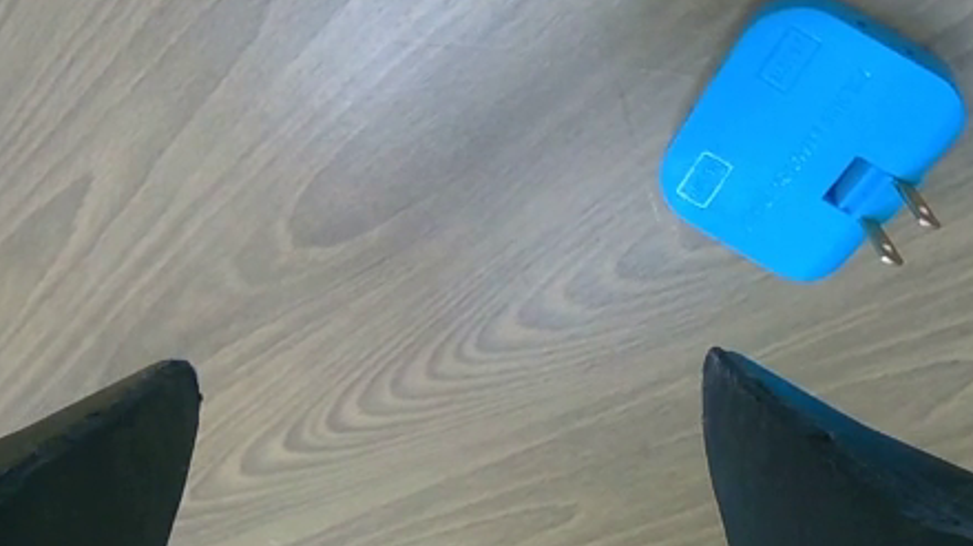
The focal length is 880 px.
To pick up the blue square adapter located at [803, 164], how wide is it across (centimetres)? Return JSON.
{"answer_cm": 6.1}

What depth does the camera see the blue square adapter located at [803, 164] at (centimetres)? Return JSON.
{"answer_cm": 21.4}

